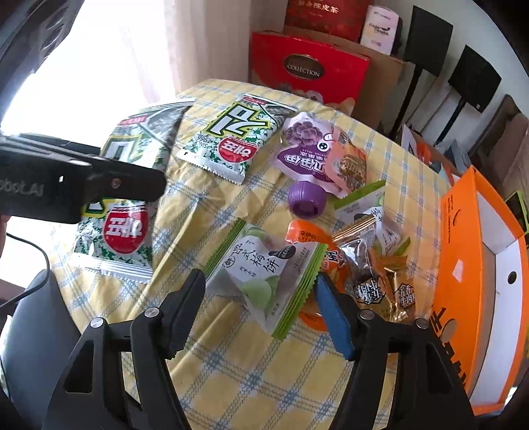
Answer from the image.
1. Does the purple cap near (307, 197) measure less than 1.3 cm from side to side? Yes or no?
no
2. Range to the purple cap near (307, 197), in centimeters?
14.9
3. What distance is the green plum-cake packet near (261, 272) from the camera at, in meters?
0.113
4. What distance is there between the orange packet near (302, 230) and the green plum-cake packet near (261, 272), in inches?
2.2
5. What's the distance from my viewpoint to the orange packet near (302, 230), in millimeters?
154
